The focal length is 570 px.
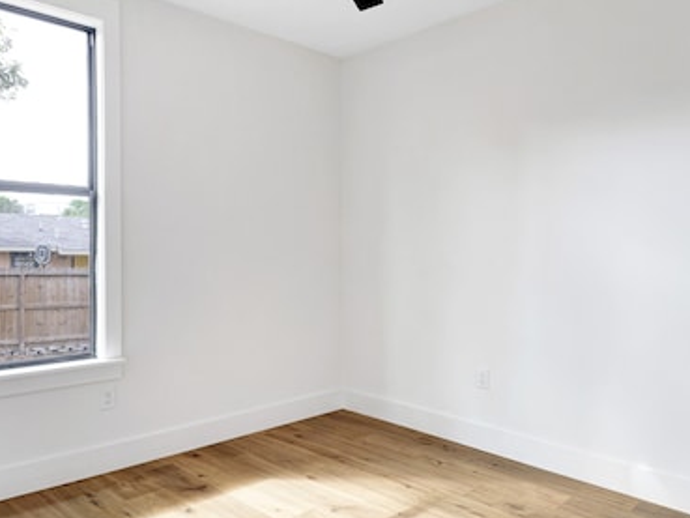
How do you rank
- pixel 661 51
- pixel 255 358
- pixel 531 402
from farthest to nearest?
pixel 255 358 → pixel 531 402 → pixel 661 51

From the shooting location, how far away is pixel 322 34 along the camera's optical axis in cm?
390

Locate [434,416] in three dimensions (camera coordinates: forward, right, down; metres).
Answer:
(3.80, 0.59, 1.03)

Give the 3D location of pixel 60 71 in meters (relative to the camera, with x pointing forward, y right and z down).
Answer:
(3.08, -1.55, -1.02)

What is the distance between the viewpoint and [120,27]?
125 inches

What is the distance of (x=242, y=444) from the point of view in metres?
3.65

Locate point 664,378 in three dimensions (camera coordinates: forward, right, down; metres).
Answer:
(2.80, 1.54, 0.58)

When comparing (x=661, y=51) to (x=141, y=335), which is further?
(x=141, y=335)

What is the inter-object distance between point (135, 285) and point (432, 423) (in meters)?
2.08

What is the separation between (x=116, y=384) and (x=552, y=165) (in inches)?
107

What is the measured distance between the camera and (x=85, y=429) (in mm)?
3095

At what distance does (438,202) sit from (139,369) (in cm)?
212

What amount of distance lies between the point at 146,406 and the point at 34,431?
608mm

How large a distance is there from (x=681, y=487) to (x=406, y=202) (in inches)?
88.1

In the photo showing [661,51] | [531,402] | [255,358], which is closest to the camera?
[661,51]

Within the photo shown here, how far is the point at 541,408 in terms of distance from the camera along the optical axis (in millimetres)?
3271

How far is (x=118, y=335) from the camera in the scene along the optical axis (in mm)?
3201

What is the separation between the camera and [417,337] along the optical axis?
3922 mm

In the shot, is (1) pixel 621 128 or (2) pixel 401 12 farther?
(2) pixel 401 12

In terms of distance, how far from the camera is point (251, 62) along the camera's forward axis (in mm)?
3849

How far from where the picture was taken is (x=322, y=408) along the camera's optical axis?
14.1ft

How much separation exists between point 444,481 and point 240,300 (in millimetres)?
1693
